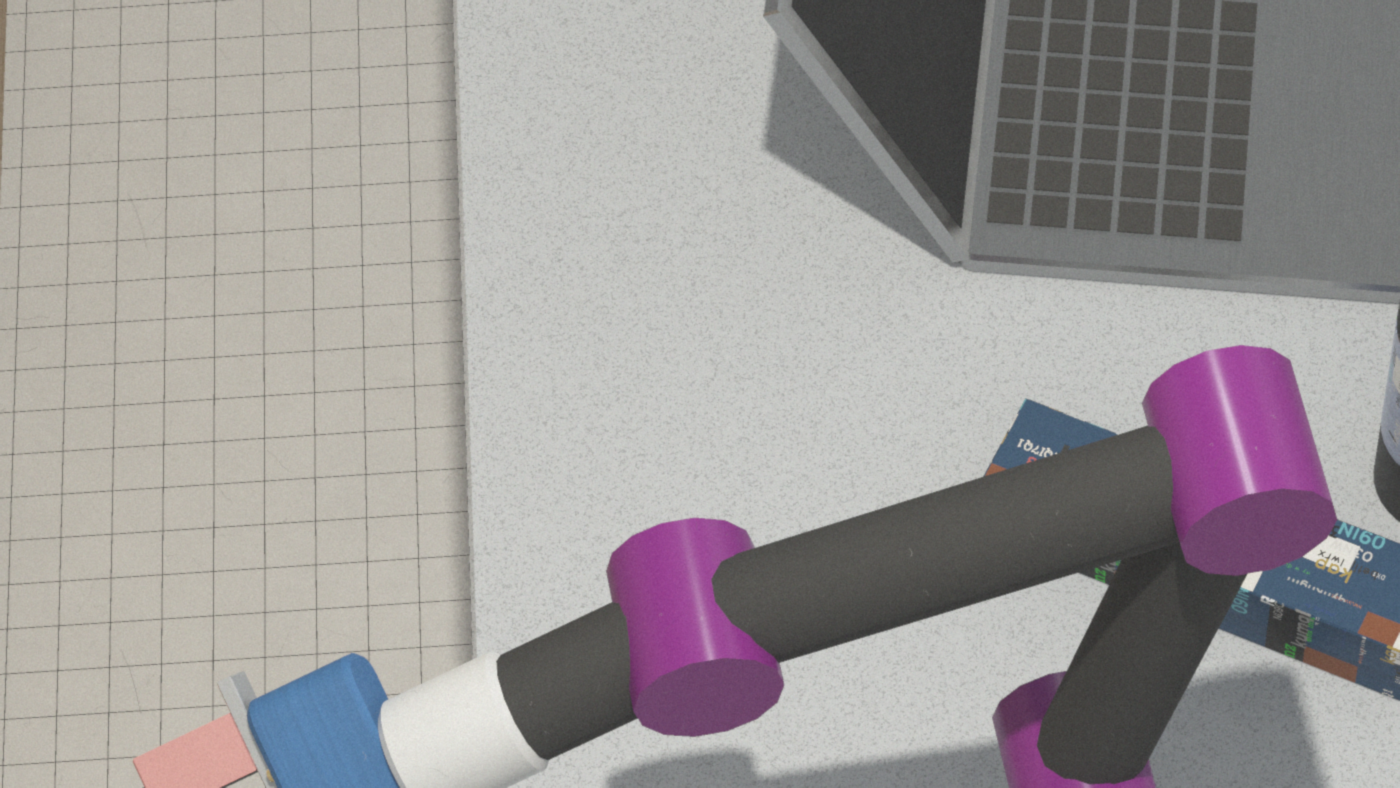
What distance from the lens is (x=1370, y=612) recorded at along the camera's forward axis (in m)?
1.939

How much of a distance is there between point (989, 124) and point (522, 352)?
9.18 inches

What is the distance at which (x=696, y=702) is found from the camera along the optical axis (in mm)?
1698

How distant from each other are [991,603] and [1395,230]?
0.254 metres

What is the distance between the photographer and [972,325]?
6.789 ft

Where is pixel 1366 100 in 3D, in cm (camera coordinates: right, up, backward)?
(29.6, 13.0, -211.2)

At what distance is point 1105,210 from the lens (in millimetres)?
2084

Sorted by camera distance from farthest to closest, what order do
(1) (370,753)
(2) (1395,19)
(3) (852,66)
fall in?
(2) (1395,19), (3) (852,66), (1) (370,753)

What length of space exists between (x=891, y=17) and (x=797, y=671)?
11.28 inches

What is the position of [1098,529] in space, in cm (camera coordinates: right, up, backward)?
(13.7, -4.7, -163.9)

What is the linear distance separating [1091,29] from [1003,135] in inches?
2.82

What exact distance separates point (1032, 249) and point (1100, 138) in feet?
0.218

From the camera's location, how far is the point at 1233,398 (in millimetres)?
1622

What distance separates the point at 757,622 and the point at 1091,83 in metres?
0.514

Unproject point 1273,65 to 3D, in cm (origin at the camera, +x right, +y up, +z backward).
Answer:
(25.6, 14.7, -212.4)

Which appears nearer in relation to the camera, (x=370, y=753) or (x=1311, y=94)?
(x=370, y=753)

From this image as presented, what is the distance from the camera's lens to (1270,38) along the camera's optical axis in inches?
83.95

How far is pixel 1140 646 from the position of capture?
1.703 metres

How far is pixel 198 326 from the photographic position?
290.3 centimetres

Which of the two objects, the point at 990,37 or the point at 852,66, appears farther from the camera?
the point at 990,37

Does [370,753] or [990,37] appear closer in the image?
[370,753]

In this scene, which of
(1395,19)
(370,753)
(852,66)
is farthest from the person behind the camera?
(1395,19)

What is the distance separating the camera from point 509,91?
7.045 ft
